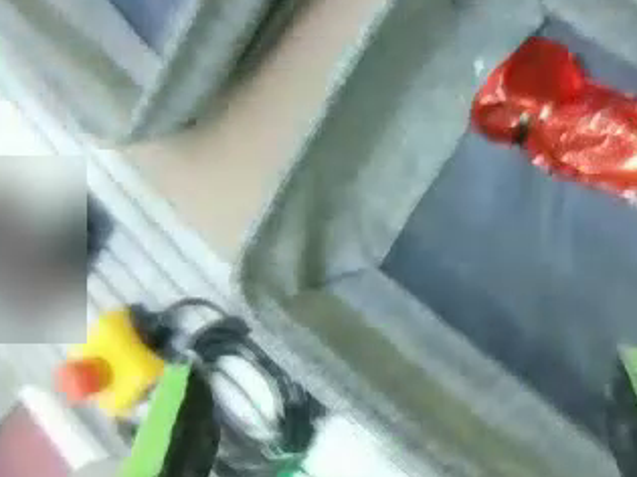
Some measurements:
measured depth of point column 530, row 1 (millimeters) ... 322
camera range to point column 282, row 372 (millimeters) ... 599
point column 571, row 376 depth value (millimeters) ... 352
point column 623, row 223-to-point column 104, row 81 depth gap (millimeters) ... 87
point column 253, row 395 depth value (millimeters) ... 625
